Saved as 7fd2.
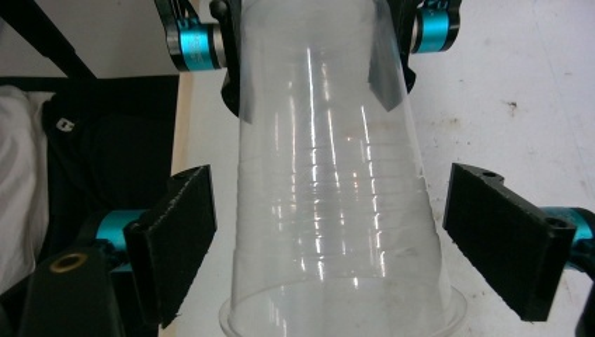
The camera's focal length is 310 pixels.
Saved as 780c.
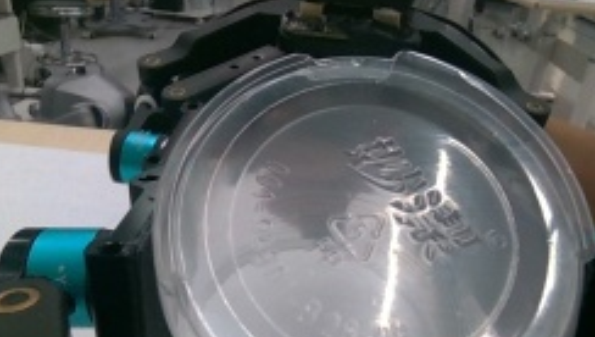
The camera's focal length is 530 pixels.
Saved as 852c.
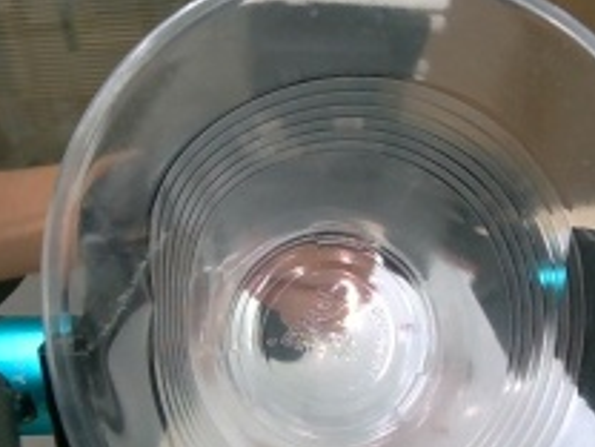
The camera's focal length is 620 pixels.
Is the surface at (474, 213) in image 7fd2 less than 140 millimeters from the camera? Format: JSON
{"result": true}
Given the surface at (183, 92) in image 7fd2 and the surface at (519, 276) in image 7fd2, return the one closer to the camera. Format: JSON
{"result": "surface at (519, 276) in image 7fd2"}
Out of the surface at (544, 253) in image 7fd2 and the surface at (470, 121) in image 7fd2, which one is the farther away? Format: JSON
{"result": "surface at (470, 121) in image 7fd2"}
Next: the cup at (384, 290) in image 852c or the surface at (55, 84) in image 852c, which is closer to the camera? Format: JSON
{"result": "cup at (384, 290) in image 852c"}
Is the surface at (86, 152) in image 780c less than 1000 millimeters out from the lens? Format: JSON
{"result": true}
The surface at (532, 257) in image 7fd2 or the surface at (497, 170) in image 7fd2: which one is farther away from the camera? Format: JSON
{"result": "surface at (497, 170) in image 7fd2"}
